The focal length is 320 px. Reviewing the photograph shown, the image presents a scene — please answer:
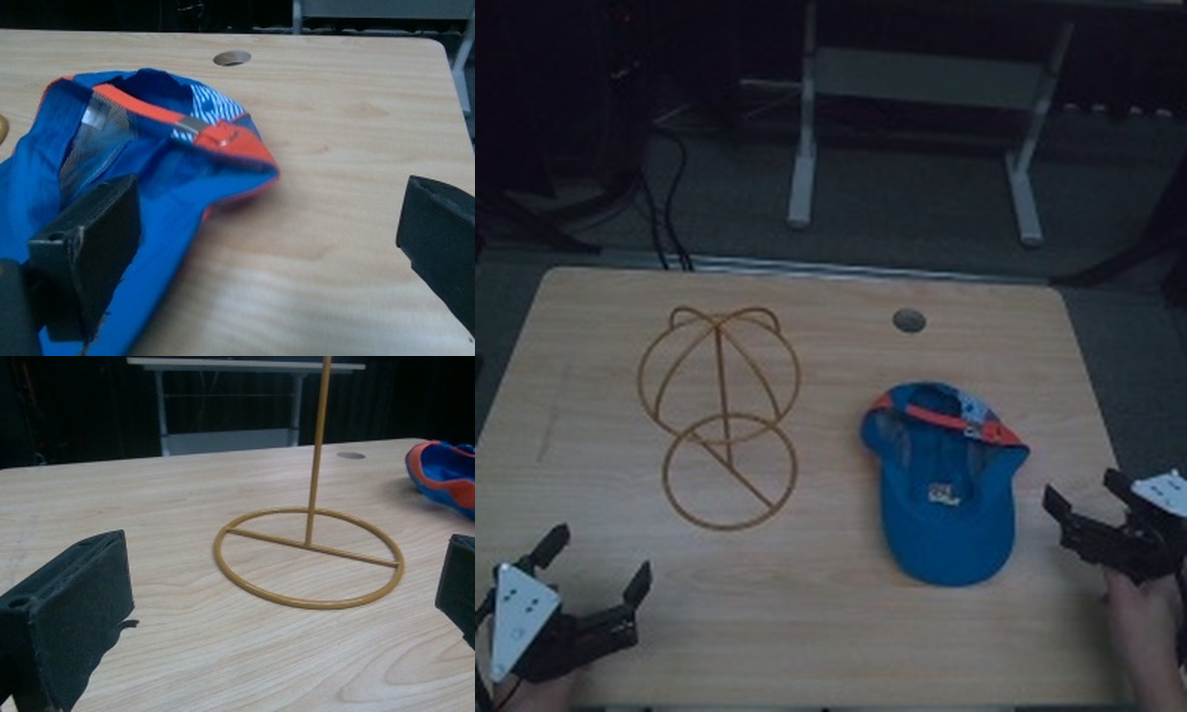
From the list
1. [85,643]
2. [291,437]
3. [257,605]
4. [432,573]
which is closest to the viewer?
[85,643]

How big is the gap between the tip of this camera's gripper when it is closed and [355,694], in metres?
0.10

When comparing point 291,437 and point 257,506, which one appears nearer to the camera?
point 257,506

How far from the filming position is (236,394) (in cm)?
186.0

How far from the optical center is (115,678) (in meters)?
0.17

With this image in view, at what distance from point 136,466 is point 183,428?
1.41m

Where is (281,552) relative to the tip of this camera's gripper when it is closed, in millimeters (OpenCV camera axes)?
(23, 8, 165)

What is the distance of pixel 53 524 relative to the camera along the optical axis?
1.075 feet

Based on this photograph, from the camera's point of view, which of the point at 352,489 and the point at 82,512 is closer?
the point at 82,512

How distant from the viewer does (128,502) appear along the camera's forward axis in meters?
0.38

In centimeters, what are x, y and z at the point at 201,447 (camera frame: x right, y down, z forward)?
(-20.3, -49.1, 183.6)

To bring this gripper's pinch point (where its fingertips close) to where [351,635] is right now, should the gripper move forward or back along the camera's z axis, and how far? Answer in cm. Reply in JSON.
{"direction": "forward", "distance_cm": 8.0}

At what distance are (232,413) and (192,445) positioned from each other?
323 millimetres

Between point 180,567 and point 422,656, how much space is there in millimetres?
176

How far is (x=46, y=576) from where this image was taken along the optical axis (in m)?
0.07

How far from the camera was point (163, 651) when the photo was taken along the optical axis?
0.18 m

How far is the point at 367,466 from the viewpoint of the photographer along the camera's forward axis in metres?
0.51

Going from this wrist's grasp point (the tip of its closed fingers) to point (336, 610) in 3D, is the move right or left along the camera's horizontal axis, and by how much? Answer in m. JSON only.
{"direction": "right", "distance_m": 0.051}

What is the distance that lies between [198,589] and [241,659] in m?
0.07

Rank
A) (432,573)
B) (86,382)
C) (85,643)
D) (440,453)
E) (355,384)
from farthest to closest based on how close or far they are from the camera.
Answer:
(355,384) → (86,382) → (440,453) → (432,573) → (85,643)

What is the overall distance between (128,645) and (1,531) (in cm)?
21.4

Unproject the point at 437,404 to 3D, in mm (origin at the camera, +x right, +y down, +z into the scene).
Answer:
(862, -561, 1339)

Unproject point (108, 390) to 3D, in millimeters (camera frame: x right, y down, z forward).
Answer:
(-569, -636, 1456)

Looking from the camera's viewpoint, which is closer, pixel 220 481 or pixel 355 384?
pixel 220 481

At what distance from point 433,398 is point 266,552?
1.46m

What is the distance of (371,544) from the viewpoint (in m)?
0.29

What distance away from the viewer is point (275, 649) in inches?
7.27
